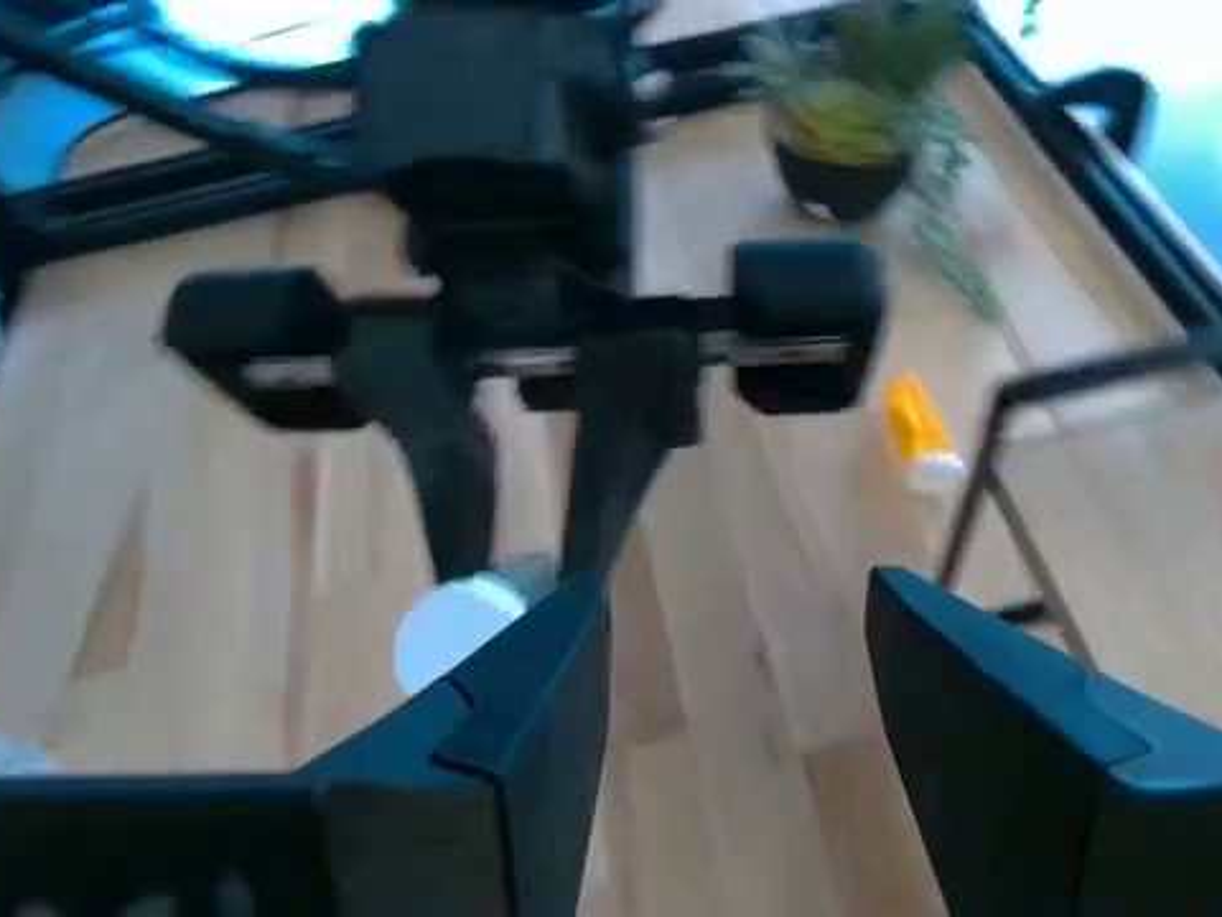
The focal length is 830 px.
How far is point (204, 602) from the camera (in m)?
0.43
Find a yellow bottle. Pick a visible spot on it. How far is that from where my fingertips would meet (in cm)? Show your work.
Where the fingertips would meet: pixel (751, 600), depth ≈ 10.9 cm
Yellow bottle: pixel (920, 436), depth ≈ 42.3 cm
Ahead = object depth - fingertip depth = 42.3 - 10.9 = 31.4 cm
Right of the fingertips ≈ 11.7 cm
Down from the fingertips ≈ -3.1 cm
Straight-line distance = √(ahead² + right² + down²) = √(31.4² + 11.7² + (-3.1)²) = 33.7 cm
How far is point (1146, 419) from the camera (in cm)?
26.1
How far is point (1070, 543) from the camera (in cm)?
23.9
